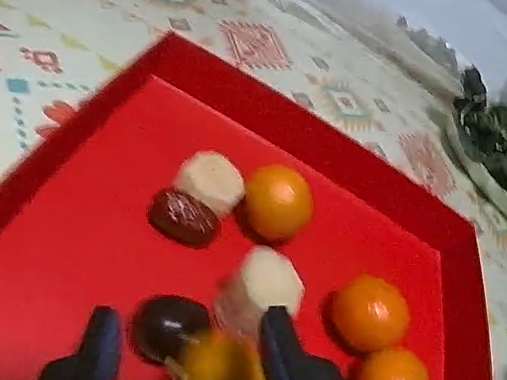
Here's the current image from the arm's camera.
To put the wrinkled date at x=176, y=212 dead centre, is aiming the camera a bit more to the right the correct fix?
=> No
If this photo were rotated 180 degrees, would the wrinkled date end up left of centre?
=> No
